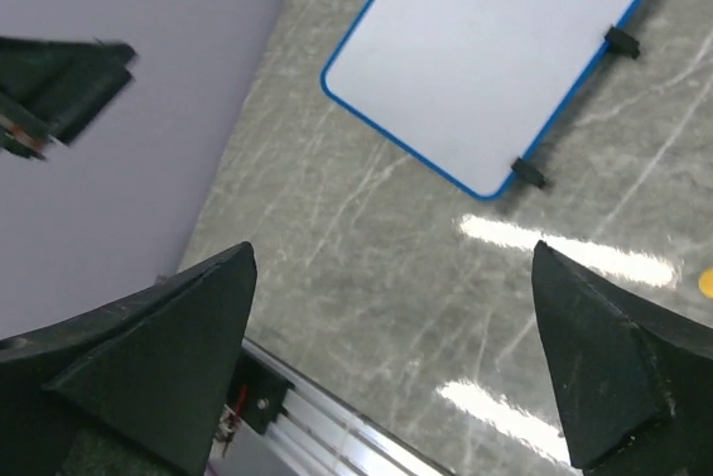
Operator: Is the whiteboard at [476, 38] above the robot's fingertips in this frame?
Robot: yes
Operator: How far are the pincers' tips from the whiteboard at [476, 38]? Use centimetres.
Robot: 36.5
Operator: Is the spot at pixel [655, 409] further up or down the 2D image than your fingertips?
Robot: down
